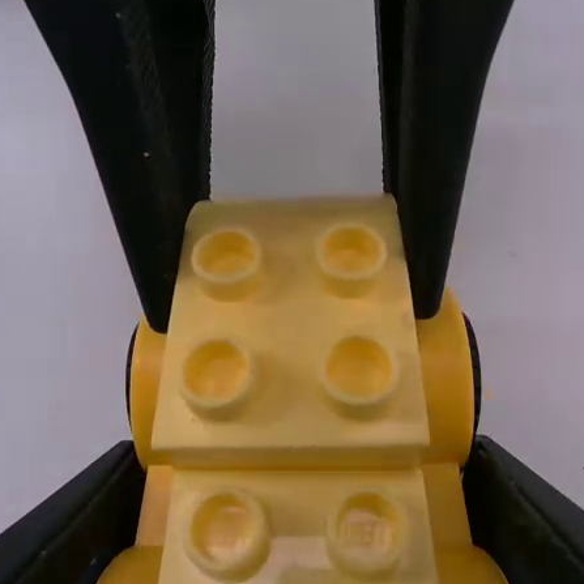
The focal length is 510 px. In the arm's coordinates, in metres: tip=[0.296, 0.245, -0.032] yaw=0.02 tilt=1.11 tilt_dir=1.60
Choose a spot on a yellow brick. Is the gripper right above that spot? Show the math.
Yellow brick: pixel (294, 404)
Spot straight below the gripper: (303, 468)
Offset right in the picture: about -0.001 m
Offset up in the picture: about -0.005 m (as if seen from straight overhead; perspective puts the point's pixel above the landing spot)
Picture right, in the arm's axes = (cos(yaw), sin(yaw)) = (cos(0.02), sin(0.02)) = (1.000, 0.020)
Picture up, in the arm's axes = (-sin(yaw), cos(yaw)) = (-0.020, 1.000)
Move = offset right * picture right + offset up * picture up = -0.001 * (1.000, 0.020) + (-0.005) * (-0.020, 1.000) = (-0.001, -0.005) m
Target = tip + move = (0.296, 0.245) + (-0.001, -0.005) = (0.295, 0.240) m
Distance to move = sqrt((-0.001)^2 + (-0.005)^2) = 0.005 m
Lined up (within 0.02 m)? 0.005 < 0.02, so yes
